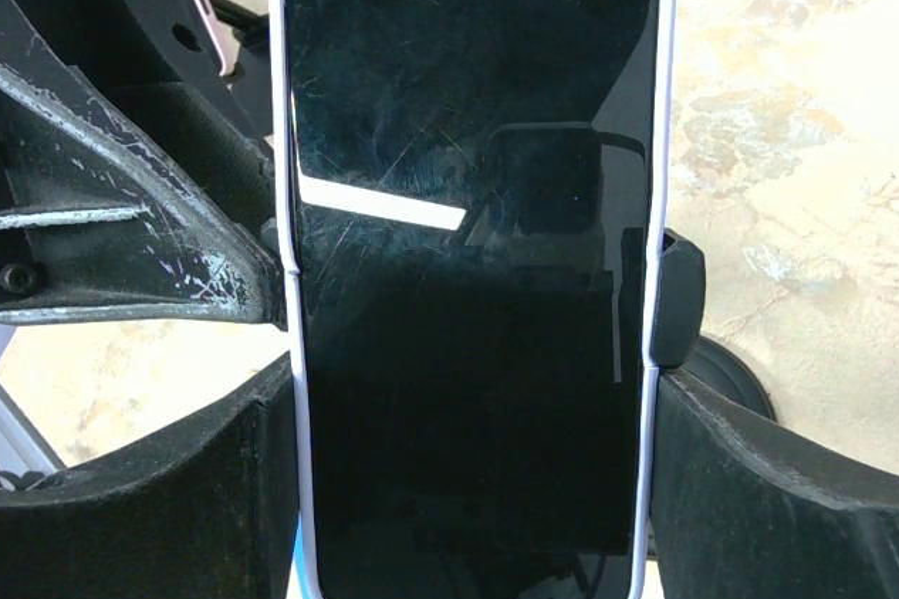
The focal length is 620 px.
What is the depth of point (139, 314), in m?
0.138
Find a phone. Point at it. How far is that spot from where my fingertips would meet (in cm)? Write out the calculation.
Where the fingertips would meet: at (477, 364), depth ≈ 15.0 cm
Phone: at (470, 63), depth ≈ 11.2 cm
Ahead = object depth - fingertip depth = 11.2 - 15.0 = -3.8 cm
Right of the fingertips ≈ -0.1 cm
Down from the fingertips ≈ -5.8 cm
Distance = √(ahead² + right² + down²) = √((-3.8)² + (-0.1)² + (-5.8)²) = 6.9 cm
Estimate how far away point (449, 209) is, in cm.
11.7
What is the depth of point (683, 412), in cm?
11.0
